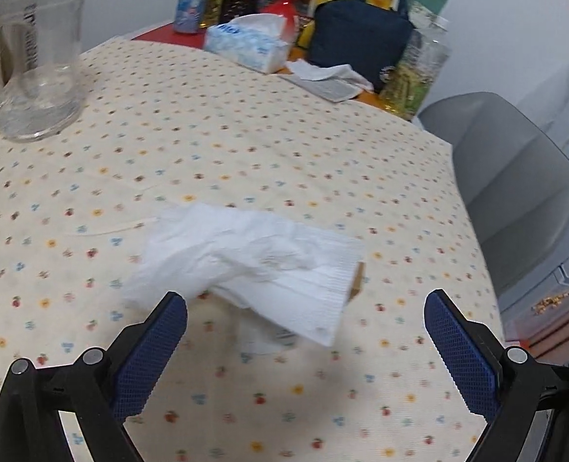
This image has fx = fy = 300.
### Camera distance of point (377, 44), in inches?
20.1

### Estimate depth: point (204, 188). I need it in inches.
10.2

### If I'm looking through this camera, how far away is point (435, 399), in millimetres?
189

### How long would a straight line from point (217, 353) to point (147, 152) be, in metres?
0.202

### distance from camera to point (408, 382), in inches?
7.7

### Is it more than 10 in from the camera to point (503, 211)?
yes

